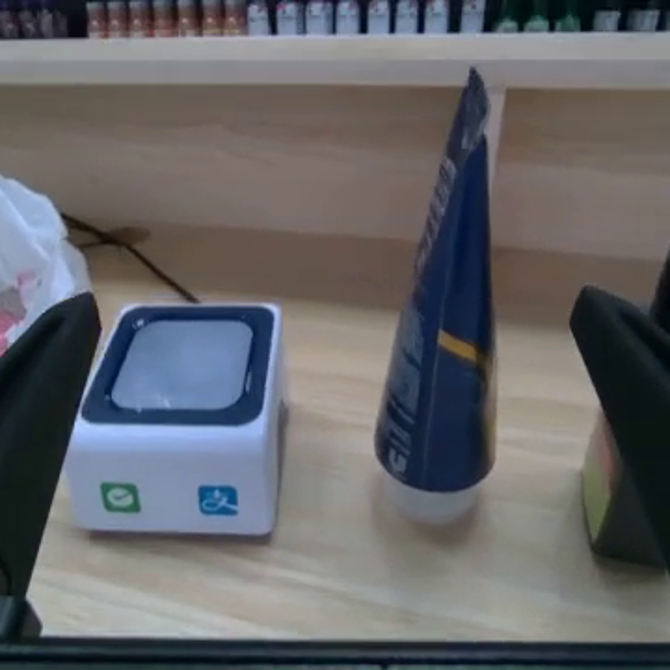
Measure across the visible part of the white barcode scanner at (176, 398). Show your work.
Real size ~ 12.4 cm
Edges: (171, 533), (180, 306)
Size in the image = sqrt((180 - 171)**2 + (533 - 306)**2) = 227 px
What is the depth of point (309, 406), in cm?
37.9
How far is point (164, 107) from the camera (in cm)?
57.9
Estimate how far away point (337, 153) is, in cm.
55.1
